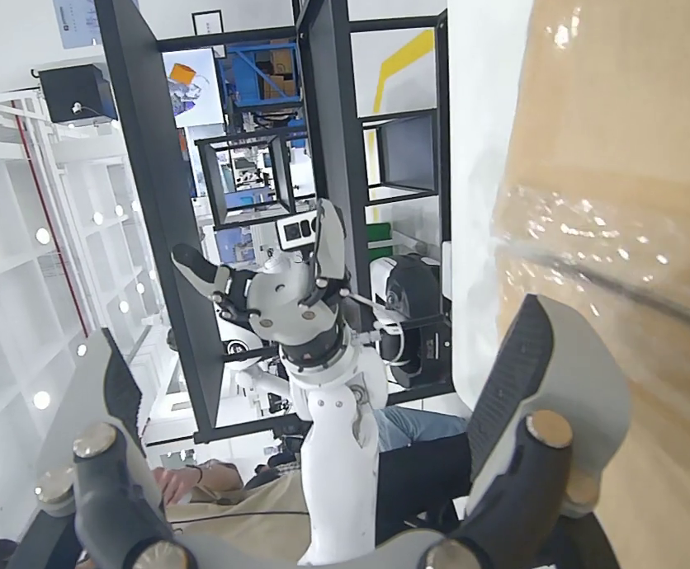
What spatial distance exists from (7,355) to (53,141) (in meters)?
2.143

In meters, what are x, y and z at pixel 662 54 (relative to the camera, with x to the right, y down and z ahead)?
(0.081, -0.058, 0.100)

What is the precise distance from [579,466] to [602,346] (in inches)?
0.98

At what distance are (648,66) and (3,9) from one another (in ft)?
11.656

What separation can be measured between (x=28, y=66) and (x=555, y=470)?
3.477 metres

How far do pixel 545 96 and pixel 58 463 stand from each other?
0.179 meters

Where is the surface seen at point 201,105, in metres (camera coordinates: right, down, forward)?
(-1.168, -1.400, 3.132)

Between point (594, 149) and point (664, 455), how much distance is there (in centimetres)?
9.6

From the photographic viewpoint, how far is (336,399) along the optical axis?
15.53 inches

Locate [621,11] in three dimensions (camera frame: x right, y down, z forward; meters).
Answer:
(0.077, -0.076, 0.109)

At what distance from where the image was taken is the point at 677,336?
0.111 metres

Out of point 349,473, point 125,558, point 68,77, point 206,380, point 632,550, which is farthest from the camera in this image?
point 68,77

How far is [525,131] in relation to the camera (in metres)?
0.158

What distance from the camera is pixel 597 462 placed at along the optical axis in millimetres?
77

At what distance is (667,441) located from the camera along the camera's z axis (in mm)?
119

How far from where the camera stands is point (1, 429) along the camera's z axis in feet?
10.862

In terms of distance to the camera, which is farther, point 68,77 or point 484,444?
point 68,77

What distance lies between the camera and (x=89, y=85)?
101.71 inches

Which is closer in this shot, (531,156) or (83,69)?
(531,156)

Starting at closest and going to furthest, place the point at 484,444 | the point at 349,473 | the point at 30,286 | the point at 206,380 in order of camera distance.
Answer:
the point at 484,444
the point at 349,473
the point at 206,380
the point at 30,286

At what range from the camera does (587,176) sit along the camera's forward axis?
13.2 centimetres

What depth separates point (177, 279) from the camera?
639 millimetres

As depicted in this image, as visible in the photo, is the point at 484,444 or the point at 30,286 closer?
the point at 484,444
